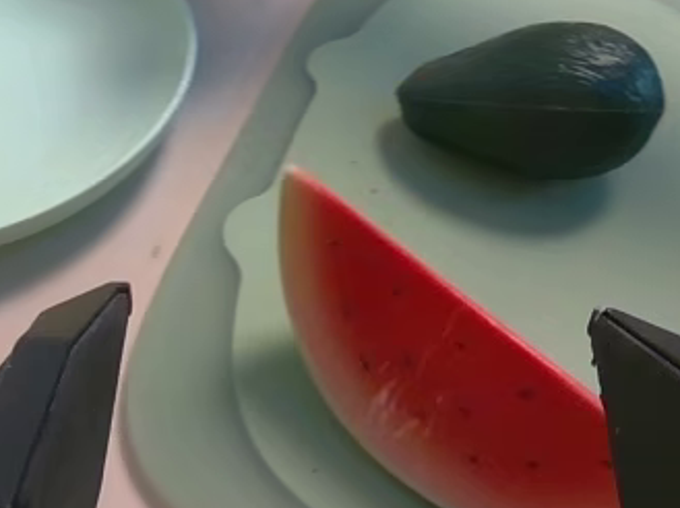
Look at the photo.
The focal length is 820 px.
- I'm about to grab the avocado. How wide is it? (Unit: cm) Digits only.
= 5.0
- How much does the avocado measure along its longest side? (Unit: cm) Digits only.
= 8.6
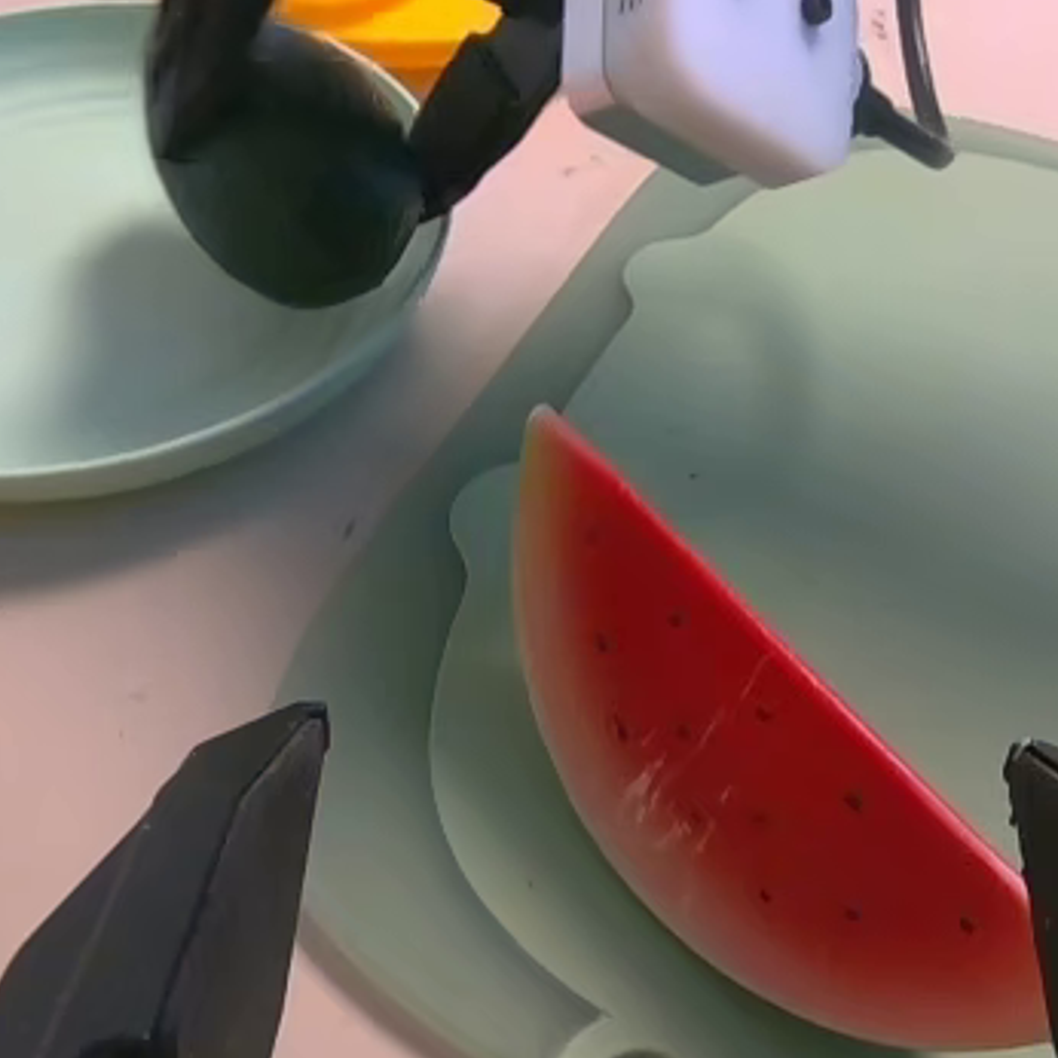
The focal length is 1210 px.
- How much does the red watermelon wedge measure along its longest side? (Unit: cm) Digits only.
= 10.3
